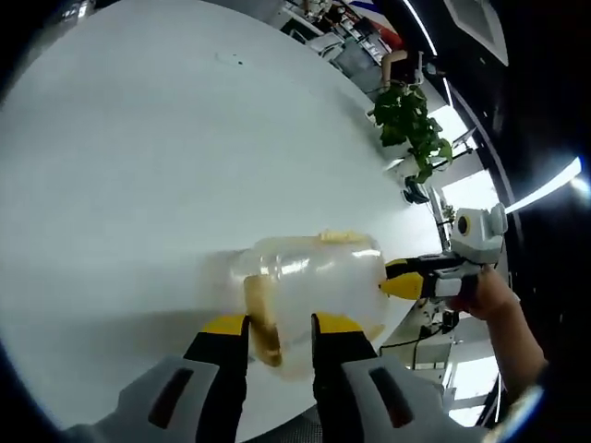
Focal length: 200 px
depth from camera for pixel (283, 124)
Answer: 0.290 m
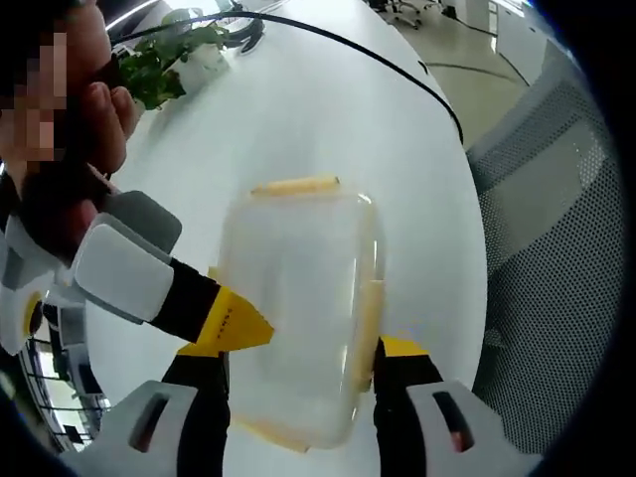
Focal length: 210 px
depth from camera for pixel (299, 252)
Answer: 0.208 m
